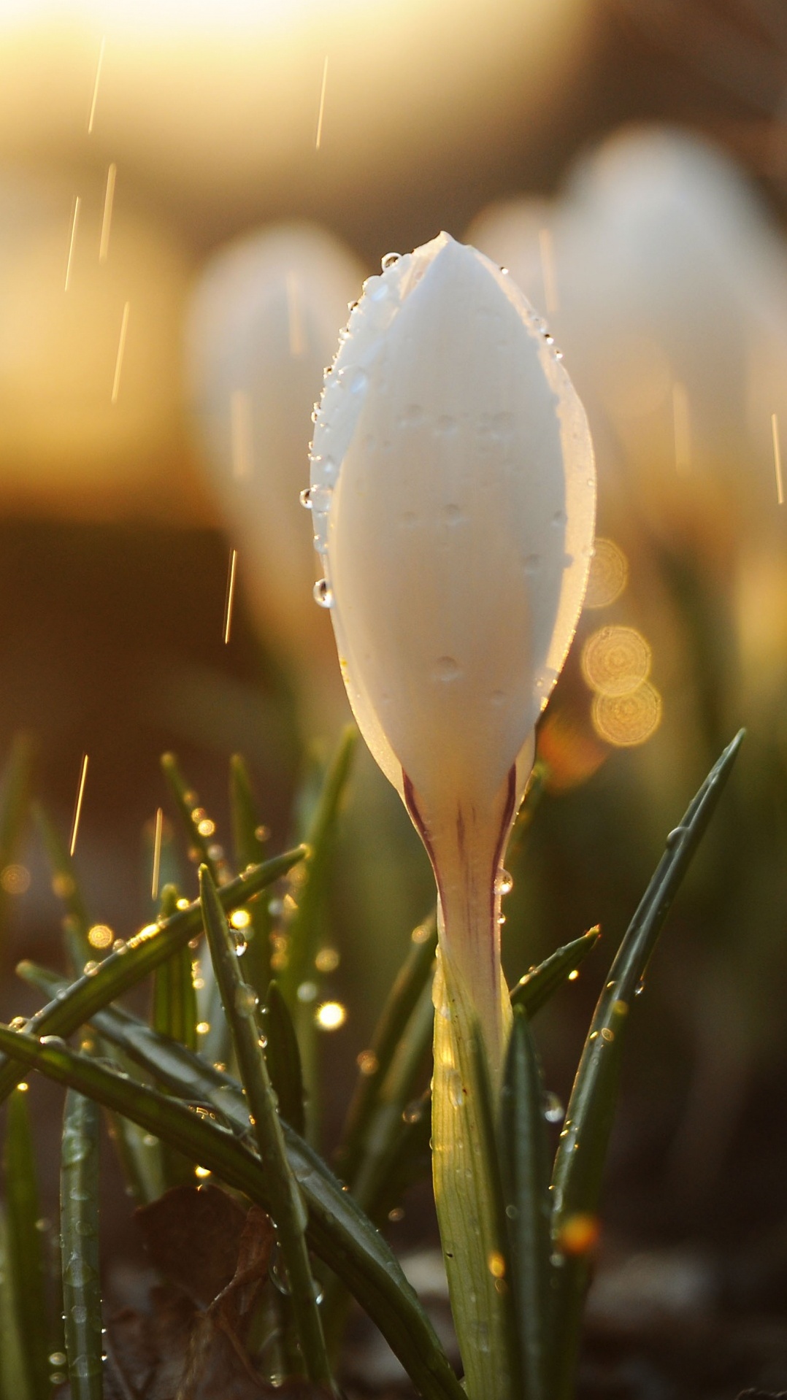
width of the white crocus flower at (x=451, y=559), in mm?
17 millimeters
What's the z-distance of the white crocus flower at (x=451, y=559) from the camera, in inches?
4.1 inches
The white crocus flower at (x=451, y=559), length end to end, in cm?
5.2 centimeters
